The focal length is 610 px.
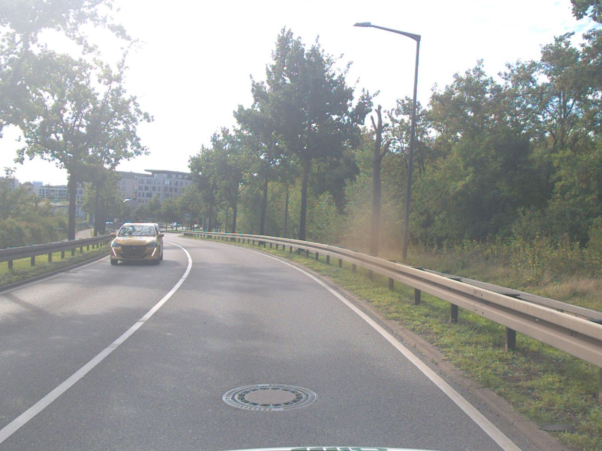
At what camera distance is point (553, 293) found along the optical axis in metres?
13.5

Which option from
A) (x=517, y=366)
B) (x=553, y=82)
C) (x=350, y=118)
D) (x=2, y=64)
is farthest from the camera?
(x=553, y=82)

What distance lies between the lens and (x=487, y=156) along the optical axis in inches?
1389

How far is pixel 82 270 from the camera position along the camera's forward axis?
62.7 feet

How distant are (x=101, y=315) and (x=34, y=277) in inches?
275

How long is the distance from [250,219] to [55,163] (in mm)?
43211

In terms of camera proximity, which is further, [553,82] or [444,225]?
[444,225]

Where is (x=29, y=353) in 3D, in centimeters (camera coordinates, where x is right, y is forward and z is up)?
(-326, 733, -146)

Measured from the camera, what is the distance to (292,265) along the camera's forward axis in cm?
2165

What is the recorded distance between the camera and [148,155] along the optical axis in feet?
97.4

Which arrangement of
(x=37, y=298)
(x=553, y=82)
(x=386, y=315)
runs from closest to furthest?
(x=386, y=315)
(x=37, y=298)
(x=553, y=82)

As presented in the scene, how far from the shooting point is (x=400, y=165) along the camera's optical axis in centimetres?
4780

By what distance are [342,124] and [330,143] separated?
3.37ft

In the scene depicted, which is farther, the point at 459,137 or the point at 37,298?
the point at 459,137

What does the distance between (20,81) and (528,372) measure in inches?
558

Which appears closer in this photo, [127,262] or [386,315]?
[386,315]

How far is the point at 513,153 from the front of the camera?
3398 cm

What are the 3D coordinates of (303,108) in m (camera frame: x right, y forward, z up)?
(0.10, 28.71, 5.27)

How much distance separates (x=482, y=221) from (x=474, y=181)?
2447 millimetres

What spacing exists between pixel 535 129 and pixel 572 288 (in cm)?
2201

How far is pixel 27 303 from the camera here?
11808 millimetres

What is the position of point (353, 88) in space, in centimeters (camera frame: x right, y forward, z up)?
(257, 2946, 634)

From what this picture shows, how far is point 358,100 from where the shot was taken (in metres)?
28.9
